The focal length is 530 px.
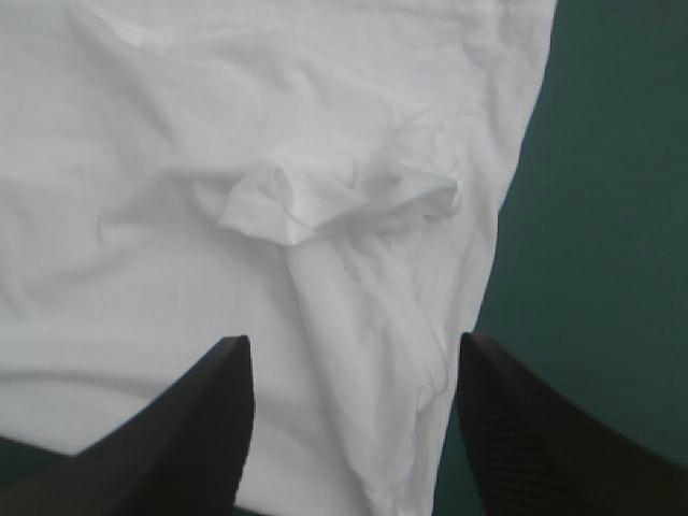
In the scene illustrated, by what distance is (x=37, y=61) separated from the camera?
0.992 feet

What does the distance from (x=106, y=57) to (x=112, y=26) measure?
1.9 cm

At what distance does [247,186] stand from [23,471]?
0.675ft

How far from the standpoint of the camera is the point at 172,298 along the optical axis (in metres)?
0.291

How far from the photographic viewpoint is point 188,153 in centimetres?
29.0

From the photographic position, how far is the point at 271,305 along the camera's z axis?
287mm

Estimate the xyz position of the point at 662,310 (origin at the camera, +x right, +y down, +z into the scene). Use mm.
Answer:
(163, 39, 274)

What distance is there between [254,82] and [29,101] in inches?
5.13

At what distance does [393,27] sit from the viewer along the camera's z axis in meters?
0.283

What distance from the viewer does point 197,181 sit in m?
0.290

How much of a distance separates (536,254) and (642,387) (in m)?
0.086

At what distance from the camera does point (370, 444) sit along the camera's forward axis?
0.275 meters

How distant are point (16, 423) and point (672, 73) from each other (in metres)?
0.400

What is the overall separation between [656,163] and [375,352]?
0.172m

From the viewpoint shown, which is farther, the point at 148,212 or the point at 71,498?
the point at 148,212

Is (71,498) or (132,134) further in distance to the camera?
(132,134)

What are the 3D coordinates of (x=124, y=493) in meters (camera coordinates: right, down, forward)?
(-0.026, 0.031, 0.064)

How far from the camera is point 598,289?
27.7 centimetres

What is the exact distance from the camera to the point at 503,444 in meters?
0.091

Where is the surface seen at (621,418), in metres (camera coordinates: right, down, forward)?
(0.144, 0.096, 0.276)

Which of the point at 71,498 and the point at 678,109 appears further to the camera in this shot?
the point at 678,109
